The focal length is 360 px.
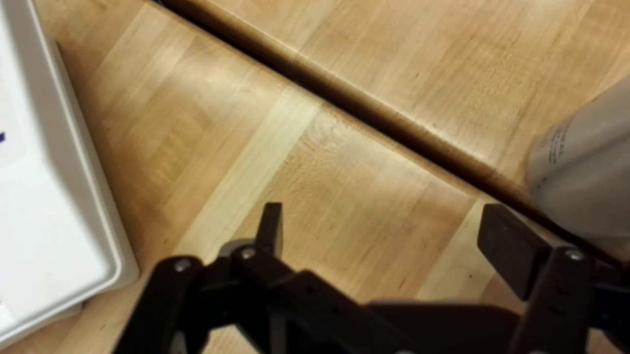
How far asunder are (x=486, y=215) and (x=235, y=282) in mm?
108

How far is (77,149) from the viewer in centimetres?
20.4

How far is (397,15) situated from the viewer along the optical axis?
23.4 centimetres

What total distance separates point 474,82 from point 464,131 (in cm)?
3.1

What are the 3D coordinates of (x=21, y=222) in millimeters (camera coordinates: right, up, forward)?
(-151, -23, 186)

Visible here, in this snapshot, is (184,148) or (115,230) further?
(184,148)

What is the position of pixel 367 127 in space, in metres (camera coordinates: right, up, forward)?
(0.032, 0.031, 0.224)

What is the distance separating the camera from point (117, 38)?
0.894 ft

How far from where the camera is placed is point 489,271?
0.194 m

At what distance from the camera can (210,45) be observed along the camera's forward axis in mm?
256

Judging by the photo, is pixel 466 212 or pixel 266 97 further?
pixel 266 97

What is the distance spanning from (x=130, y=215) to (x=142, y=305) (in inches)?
6.82

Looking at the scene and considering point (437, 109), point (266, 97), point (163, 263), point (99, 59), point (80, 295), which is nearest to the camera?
point (163, 263)

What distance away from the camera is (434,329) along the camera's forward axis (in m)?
0.085

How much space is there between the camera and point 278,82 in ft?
0.790

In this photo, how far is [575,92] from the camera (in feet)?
0.667

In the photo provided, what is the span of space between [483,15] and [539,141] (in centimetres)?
8.5

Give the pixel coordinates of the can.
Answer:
(585, 172)
